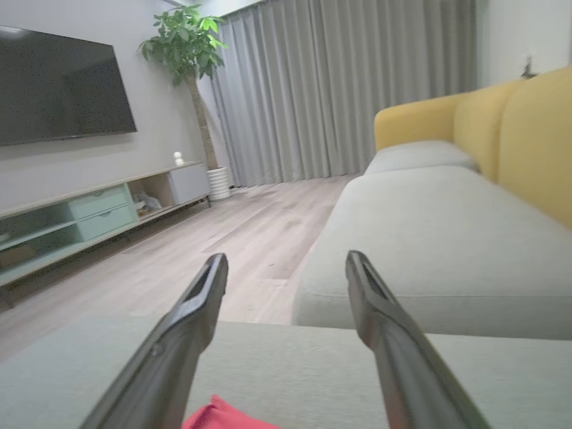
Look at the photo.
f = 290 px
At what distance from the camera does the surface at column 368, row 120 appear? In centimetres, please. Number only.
340.6
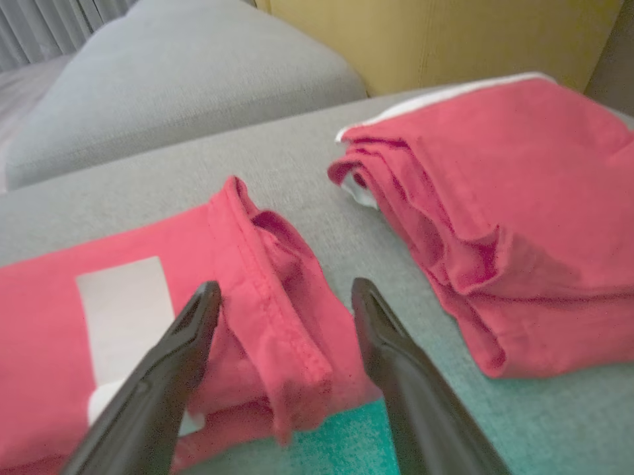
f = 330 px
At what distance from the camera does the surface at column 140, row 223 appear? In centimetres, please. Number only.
18.3
